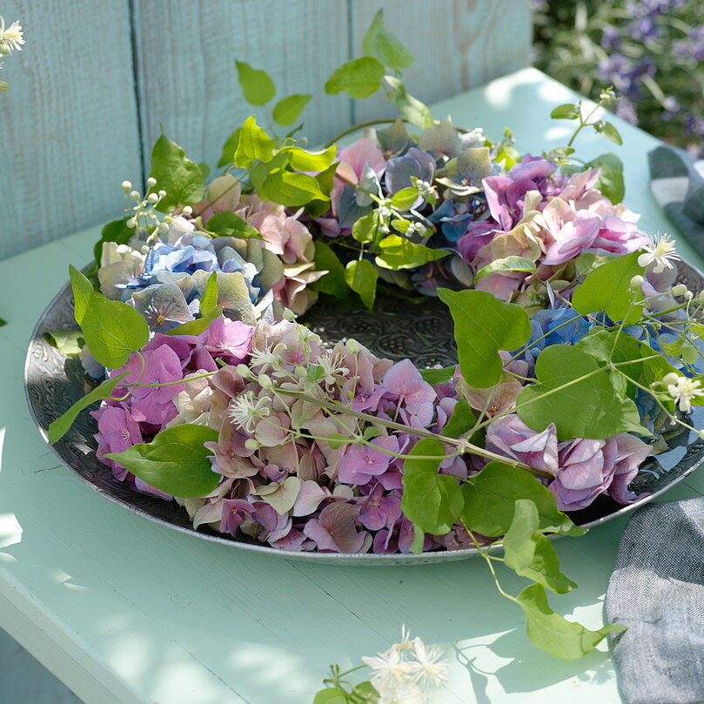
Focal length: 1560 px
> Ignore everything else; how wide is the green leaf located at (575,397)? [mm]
44 mm.
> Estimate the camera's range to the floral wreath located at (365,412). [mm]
807 mm.
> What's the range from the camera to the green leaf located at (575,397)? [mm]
780 mm.
